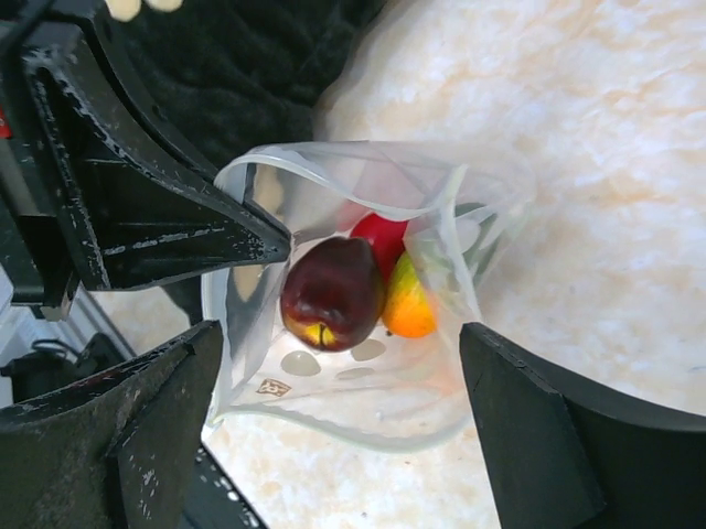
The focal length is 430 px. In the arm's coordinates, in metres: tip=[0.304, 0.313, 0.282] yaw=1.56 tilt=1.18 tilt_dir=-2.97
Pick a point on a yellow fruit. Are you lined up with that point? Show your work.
Yellow fruit: pixel (408, 316)
Going straight down, the gripper lands at: (466, 362)
Error right in the image ≈ -0.024 m
Error up in the image ≈ 0.029 m
Image right, in the arm's axes = (cos(yaw), sin(yaw)) = (cos(1.56), sin(1.56)) = (0.011, 1.000)
Image up, in the arm's axes = (-sin(yaw), cos(yaw)) = (-1.000, 0.011)
Move = error right × image right + error up × image up = -0.024 × (0.011, 1.000) + 0.029 × (-1.000, 0.011) = (-0.029, -0.024) m
New position = tip + move = (0.304, 0.313) + (-0.029, -0.024) = (0.275, 0.289) m
Distance to move = √((-0.029)² + (-0.024)²) = 0.038 m
Lined up (within 0.02 m)? 0.038 ≥ 0.02, so no
